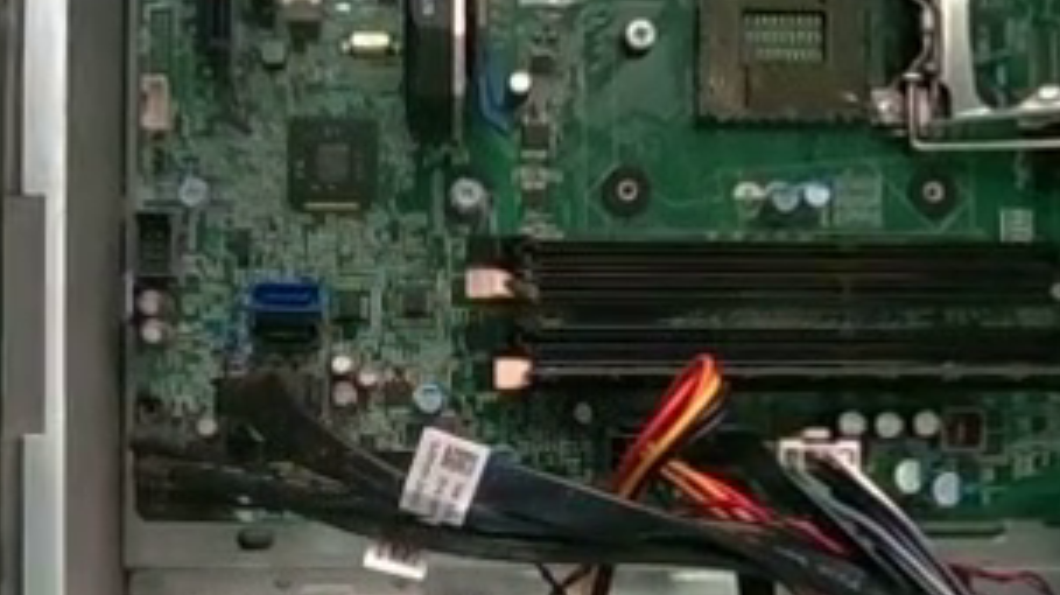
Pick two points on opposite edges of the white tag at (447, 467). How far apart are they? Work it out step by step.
Physical size ≈ 1.6 cm
Edge pixels: (431, 518), (457, 438)
Apparent size = √((457 − 431)² + (518 − 438)²) = 84 px
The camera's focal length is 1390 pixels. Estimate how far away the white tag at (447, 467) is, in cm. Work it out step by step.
Depth = focal length × physical size / apparent size = 1390 × 1.6 / 84 = 26.5 cm
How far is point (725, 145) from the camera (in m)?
0.338
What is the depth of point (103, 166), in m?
0.315
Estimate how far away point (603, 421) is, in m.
0.332
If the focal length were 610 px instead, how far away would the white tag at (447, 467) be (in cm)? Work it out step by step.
Depth = focal length × physical size / apparent size = 610 × 1.6 / 84 = 11.6 cm
